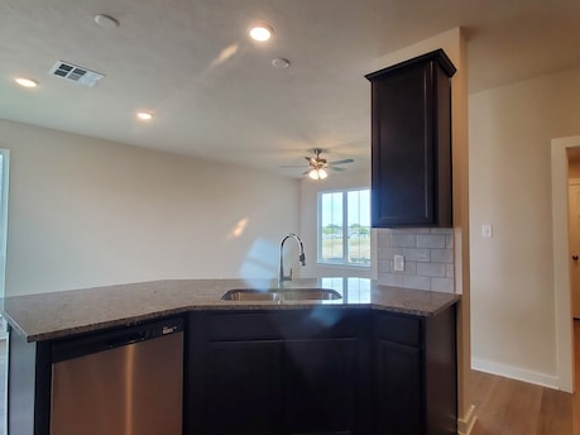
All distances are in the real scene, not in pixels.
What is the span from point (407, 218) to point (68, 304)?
2.03m

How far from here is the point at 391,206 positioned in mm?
2170

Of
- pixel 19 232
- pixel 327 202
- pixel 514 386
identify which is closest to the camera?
pixel 514 386

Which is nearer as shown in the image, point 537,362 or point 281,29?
point 281,29

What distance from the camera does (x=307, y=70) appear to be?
2733 millimetres

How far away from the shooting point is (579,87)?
8.93 feet

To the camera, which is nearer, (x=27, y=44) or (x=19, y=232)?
(x=27, y=44)

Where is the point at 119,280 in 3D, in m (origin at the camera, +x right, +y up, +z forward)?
(-2.58, -0.95, 4.94)

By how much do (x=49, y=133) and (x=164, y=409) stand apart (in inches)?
163

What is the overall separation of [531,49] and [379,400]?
105 inches

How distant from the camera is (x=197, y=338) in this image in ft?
5.99

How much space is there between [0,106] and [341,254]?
6.11m

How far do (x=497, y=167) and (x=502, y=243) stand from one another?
0.70 m

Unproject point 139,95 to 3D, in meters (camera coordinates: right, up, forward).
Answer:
(-1.48, 1.20, 3.24)

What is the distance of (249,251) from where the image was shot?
697 centimetres

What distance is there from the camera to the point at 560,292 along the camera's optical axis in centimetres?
275

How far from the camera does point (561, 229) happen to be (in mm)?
2741

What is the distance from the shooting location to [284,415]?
1870 millimetres

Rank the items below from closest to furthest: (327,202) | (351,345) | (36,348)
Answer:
(36,348) < (351,345) < (327,202)

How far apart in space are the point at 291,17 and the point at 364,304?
179 cm

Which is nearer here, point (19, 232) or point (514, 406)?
point (514, 406)

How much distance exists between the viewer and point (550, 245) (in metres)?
2.81

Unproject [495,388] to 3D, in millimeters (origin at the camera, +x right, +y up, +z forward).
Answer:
(1717, -1431, 2756)
